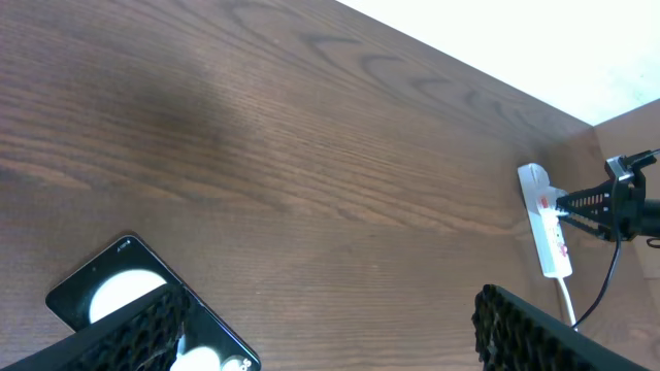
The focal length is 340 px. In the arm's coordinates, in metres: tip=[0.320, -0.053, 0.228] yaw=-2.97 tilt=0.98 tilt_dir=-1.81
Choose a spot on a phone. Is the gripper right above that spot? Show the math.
Phone: pixel (127, 271)
Where the gripper would land: (186, 320)
Gap right in the picture ~ -0.052 m
Gap up in the picture ~ 0.034 m
Picture right, in the arm's axes = (cos(yaw), sin(yaw)) = (cos(-2.97), sin(-2.97)) = (-0.985, -0.171)
Picture up, in the arm's axes = (-sin(yaw), cos(yaw)) = (0.171, -0.985)
Move = gap right * picture right + gap up * picture up = -0.052 * (-0.985, -0.171) + 0.034 * (0.171, -0.985) = (0.057, -0.025) m
New position = tip + move = (0.320, -0.053) + (0.057, -0.025) = (0.377, -0.078) m
Distance to move = sqrt(0.057**2 + (-0.025)**2) = 0.062 m
Lined up (within 0.02 m)? 0.062 >= 0.02, so no
